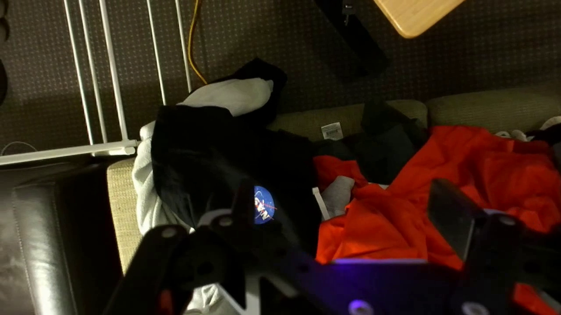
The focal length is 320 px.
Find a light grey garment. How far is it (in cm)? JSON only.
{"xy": [335, 195], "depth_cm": 55.4}
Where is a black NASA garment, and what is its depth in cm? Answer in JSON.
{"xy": [213, 151], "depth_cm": 57.2}
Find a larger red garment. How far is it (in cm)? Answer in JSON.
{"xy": [499, 169], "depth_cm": 62.5}
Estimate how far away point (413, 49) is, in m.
1.162
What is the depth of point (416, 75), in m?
1.171
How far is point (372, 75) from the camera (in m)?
1.184
